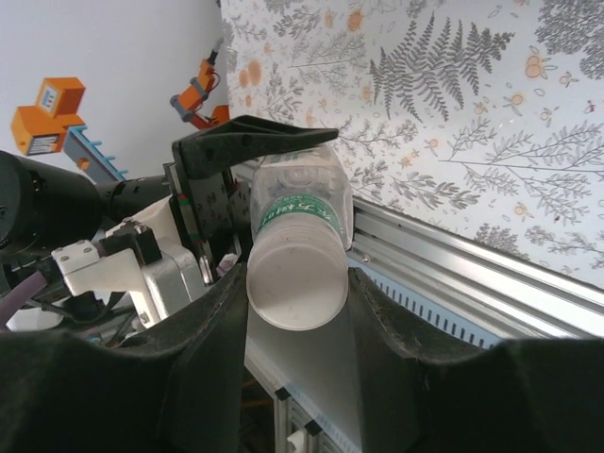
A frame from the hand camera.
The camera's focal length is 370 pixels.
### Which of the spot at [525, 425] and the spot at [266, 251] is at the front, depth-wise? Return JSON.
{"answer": "spot at [525, 425]"}

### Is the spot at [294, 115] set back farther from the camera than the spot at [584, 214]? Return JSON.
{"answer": true}

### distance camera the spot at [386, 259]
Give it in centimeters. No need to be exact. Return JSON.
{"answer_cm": 49}

